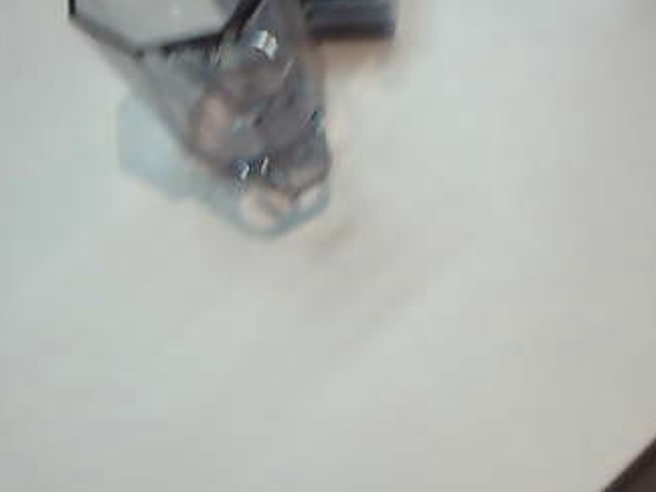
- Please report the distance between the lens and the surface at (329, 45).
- Close to 41.1 centimetres.
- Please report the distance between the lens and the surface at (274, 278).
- Close to 36.8 centimetres.
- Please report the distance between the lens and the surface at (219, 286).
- Close to 37.1 centimetres.
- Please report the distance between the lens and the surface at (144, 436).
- Close to 35.0 centimetres.
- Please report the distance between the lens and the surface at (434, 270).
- Close to 35.6 centimetres.
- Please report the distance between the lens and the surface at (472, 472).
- Close to 32.0 centimetres.
